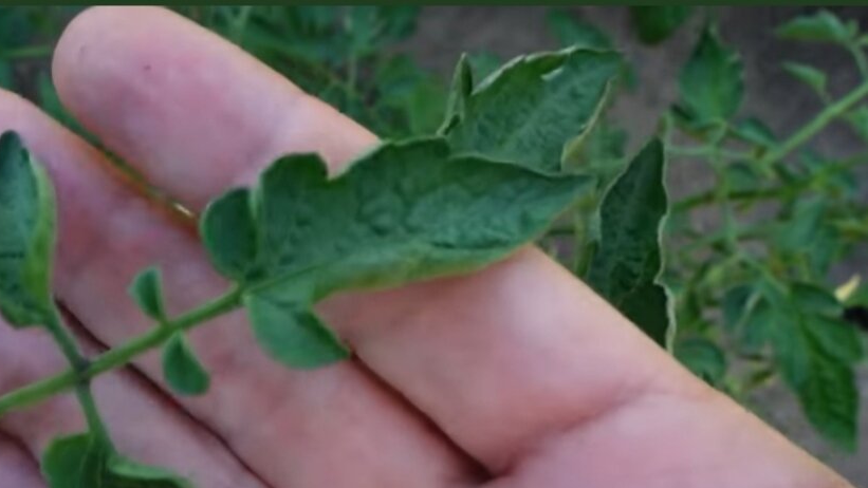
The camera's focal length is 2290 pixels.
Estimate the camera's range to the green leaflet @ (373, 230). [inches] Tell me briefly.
10.4 in or so.

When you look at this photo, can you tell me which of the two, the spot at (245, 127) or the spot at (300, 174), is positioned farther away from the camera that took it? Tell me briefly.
Probably the spot at (245, 127).

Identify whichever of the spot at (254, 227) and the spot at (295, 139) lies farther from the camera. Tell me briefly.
Looks like the spot at (295, 139).

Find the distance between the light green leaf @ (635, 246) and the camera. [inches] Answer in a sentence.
It's about 11.6 in away.

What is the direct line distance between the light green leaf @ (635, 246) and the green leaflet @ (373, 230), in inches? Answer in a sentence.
My estimate is 1.9 in.

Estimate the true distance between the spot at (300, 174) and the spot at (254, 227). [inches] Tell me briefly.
0.3 in

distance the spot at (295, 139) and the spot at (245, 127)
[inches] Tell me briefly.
approx 0.3 in

